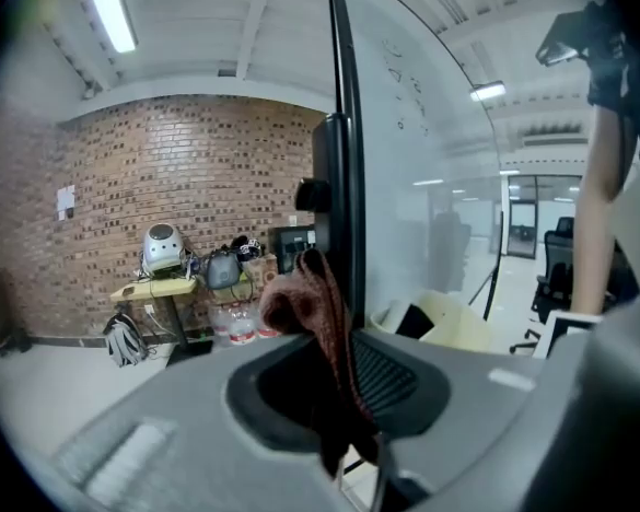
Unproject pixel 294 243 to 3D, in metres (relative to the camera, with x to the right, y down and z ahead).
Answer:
(-0.198, -0.099, 1.298)

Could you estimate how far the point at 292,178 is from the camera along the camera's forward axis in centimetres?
159.6

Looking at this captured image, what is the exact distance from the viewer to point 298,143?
154.7cm

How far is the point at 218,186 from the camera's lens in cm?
130.2

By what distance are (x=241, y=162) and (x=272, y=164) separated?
0.998 ft

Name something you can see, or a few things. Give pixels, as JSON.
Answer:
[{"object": "cloth", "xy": [311, 303]}]

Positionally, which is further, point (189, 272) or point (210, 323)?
point (210, 323)

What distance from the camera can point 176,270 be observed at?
1027 mm

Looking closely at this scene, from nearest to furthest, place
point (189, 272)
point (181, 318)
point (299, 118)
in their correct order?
point (181, 318) < point (189, 272) < point (299, 118)

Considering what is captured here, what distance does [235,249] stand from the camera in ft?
4.178

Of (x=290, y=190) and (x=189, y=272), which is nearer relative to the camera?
(x=189, y=272)

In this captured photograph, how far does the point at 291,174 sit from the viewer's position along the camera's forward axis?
5.193ft

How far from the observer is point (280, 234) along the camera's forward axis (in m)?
1.245

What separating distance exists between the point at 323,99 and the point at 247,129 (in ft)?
3.364

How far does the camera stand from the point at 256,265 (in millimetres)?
1197

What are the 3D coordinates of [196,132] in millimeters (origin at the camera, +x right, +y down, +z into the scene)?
(-1140, -1099, 1103)

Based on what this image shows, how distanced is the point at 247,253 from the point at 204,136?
3.841ft

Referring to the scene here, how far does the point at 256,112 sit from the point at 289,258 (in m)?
1.510
